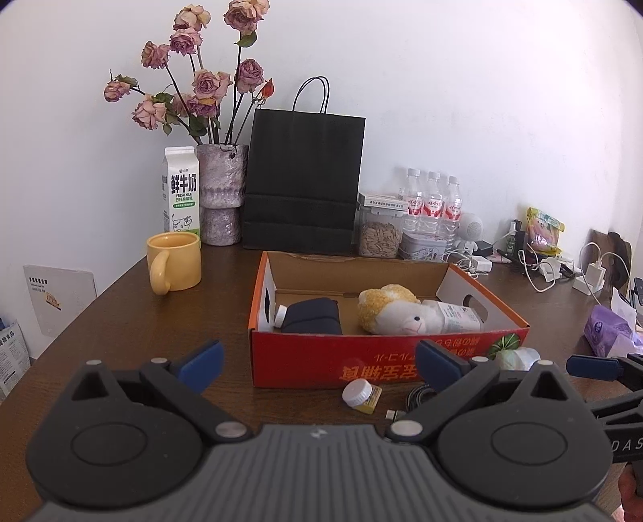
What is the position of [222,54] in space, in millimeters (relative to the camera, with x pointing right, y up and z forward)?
(-251, 553, 600)

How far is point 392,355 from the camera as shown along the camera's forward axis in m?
0.276

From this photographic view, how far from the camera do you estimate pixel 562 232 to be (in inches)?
33.19

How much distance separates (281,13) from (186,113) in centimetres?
37.5

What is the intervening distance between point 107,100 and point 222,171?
0.339 meters

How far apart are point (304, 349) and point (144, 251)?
2.374 feet

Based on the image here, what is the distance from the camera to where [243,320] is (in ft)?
1.297

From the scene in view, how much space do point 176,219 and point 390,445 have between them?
2.084 ft

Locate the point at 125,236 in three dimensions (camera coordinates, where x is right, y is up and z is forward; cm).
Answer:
(-57.4, 9.5, 74.9)

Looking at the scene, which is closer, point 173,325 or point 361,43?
point 173,325

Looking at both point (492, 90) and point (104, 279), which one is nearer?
point (492, 90)

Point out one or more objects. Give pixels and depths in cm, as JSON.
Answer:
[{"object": "dark blue pouch", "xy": [314, 317], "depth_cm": 35.0}, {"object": "black paper bag", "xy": [306, 181], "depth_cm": 64.1}, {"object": "white cap", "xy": [362, 396], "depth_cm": 25.7}, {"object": "milk carton", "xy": [181, 197], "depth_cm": 57.3}, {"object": "red-fronted cardboard box", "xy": [374, 361], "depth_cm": 27.6}, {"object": "plush sheep", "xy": [396, 315], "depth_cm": 33.8}]

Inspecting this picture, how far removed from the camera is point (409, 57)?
2.079ft

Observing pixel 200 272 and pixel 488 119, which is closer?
pixel 200 272

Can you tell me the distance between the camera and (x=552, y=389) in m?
0.064

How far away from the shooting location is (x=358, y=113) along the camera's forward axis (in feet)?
2.256

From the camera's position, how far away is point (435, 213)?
2.442 ft

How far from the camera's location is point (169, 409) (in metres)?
0.070
